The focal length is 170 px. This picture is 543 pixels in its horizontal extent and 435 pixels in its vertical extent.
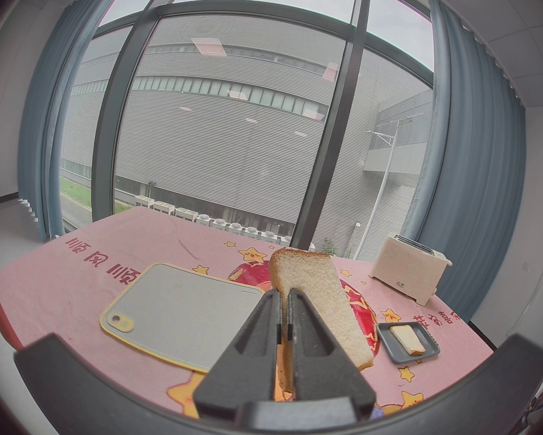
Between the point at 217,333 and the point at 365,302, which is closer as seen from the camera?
the point at 217,333

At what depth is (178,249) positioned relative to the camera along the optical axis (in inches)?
16.61

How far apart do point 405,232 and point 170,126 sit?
151.6cm

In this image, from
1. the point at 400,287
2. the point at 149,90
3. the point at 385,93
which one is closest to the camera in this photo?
the point at 400,287

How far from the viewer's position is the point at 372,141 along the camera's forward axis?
2.628 ft

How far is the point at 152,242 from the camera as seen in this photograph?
15.99 inches

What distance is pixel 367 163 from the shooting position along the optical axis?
83.6cm

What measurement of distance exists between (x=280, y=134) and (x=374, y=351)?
0.93 m

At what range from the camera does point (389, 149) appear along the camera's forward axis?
804 millimetres

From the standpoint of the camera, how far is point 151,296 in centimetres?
25.2

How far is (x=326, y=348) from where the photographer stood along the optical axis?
0.05 m

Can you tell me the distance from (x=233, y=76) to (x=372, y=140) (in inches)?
33.98

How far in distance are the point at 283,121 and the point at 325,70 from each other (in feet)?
1.30

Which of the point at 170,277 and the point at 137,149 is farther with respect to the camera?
the point at 137,149

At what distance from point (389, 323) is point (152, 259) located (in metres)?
0.56

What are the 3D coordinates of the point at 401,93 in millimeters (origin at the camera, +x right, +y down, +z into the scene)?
(787, -745, 699)

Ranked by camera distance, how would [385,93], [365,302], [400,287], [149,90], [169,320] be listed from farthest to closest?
1. [149,90]
2. [385,93]
3. [400,287]
4. [365,302]
5. [169,320]

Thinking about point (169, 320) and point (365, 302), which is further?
point (365, 302)

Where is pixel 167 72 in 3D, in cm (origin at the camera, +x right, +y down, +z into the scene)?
(-67.6, -89.7, 74.9)

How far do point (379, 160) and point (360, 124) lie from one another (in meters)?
0.23

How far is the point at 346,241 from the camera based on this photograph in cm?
97.2

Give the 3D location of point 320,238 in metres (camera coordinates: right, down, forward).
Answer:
(0.282, 0.124, 0.968)

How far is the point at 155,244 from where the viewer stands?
403 millimetres
